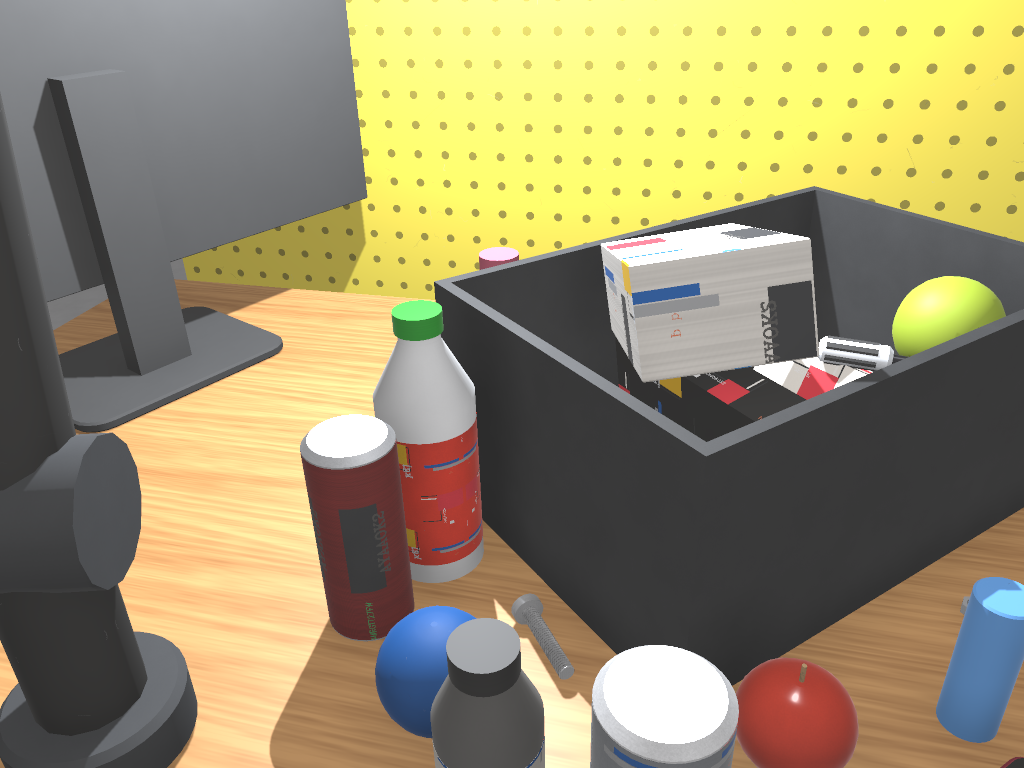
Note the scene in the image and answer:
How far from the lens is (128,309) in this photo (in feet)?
2.56

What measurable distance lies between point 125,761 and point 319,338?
53.6 centimetres

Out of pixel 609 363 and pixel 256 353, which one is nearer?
pixel 609 363

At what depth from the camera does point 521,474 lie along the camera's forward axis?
541 mm

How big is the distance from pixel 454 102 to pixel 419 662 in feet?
2.33

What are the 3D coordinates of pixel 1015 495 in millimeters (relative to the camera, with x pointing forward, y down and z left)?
(594, 78, -354)

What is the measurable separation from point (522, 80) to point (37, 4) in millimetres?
467

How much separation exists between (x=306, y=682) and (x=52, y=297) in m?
0.46

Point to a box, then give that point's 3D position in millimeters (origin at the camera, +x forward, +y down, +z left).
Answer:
[711, 300], at (454, -45, -107)

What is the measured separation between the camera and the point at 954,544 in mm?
569

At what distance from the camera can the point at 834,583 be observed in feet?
1.63

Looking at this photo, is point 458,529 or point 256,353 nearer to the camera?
point 458,529

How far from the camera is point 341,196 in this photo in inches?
38.40

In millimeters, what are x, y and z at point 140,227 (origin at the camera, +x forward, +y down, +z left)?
(768, -142, 338)

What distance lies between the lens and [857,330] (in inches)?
29.16

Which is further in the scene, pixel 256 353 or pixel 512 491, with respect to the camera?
pixel 256 353

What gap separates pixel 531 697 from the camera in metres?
0.35

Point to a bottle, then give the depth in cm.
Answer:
(433, 445), 50.7 cm

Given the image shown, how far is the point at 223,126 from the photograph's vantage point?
2.734 ft
